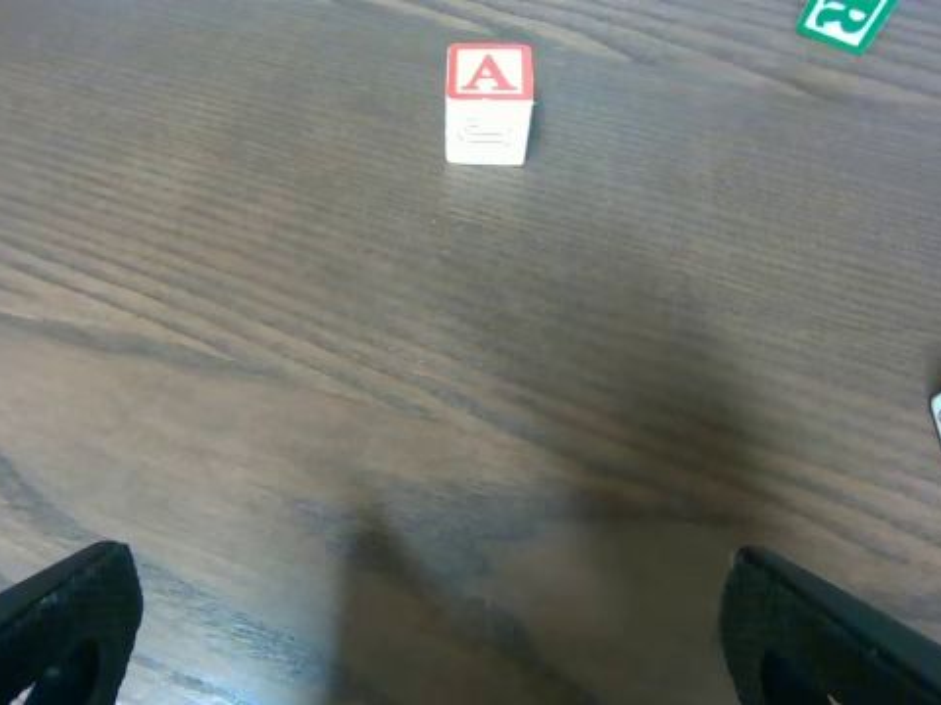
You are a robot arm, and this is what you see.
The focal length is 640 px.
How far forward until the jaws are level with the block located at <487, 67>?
Approximately 6.8 inches
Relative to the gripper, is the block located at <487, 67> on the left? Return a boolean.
False
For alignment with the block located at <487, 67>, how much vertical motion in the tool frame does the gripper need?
2.5 inches up
